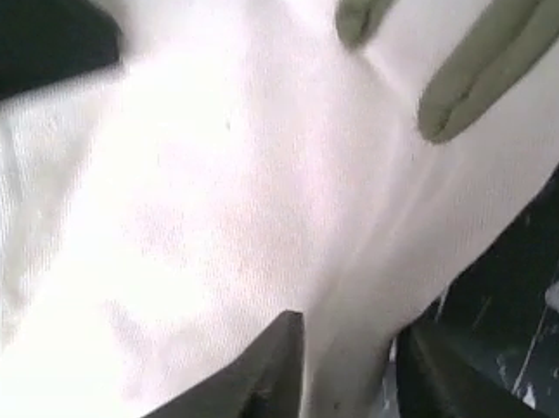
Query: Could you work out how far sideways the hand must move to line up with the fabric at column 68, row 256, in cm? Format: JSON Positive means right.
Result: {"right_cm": -7.3}
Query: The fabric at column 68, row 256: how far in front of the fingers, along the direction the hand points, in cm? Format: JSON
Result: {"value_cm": 2.6}
